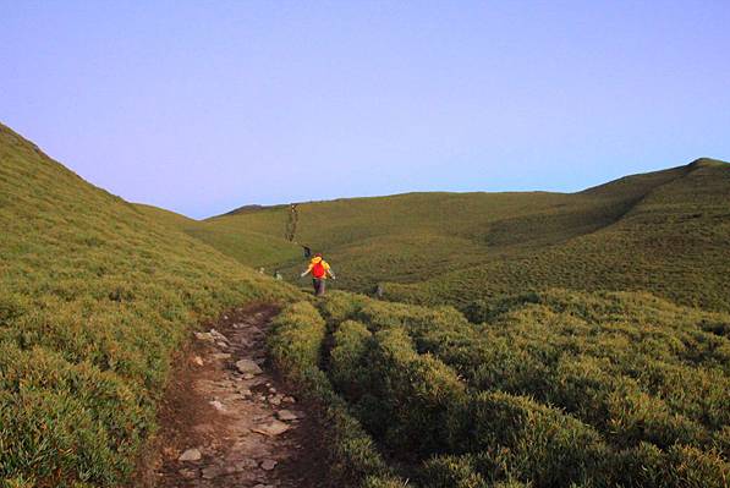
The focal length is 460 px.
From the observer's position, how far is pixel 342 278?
5263 centimetres

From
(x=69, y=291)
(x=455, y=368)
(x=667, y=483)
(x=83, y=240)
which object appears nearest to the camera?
(x=667, y=483)

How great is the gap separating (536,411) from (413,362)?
296cm

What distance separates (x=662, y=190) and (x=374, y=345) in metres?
79.3

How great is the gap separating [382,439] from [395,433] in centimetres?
35

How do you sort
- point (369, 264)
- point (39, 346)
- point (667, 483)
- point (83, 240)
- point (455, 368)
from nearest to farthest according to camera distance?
point (667, 483), point (39, 346), point (455, 368), point (83, 240), point (369, 264)

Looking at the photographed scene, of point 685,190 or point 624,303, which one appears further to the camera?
point 685,190

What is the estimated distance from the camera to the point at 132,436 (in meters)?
6.14

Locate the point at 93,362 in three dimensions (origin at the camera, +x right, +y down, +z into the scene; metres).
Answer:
(-4.51, 1.97, 7.63)

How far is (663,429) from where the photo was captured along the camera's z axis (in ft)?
19.7

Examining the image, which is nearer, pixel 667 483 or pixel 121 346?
pixel 667 483

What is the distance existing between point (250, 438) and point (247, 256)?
222 ft

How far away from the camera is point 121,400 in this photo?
663cm

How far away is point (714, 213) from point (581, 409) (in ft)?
188

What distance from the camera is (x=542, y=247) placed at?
55.7 metres

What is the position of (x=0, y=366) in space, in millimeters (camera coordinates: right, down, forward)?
(-5124, 1721, 6460)

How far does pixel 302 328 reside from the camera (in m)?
13.1

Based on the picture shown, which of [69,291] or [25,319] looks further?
[69,291]

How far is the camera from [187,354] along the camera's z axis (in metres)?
10.5

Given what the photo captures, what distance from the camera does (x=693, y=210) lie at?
5504cm

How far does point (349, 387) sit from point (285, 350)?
2434 mm

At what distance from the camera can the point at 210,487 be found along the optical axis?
6.08 metres

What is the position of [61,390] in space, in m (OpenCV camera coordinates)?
(-3.99, 1.93, 6.05)
